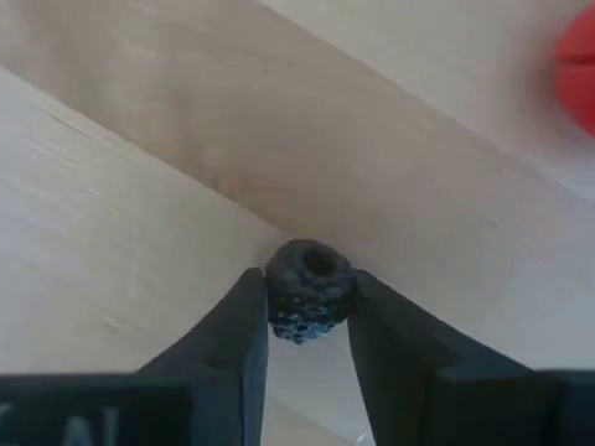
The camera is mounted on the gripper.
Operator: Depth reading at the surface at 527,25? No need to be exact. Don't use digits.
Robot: Eleven centimetres
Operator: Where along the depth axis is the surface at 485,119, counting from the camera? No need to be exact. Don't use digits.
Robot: Eleven centimetres
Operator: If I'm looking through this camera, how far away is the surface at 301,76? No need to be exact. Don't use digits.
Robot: Eleven centimetres
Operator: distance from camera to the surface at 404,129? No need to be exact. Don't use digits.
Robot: Eleven centimetres
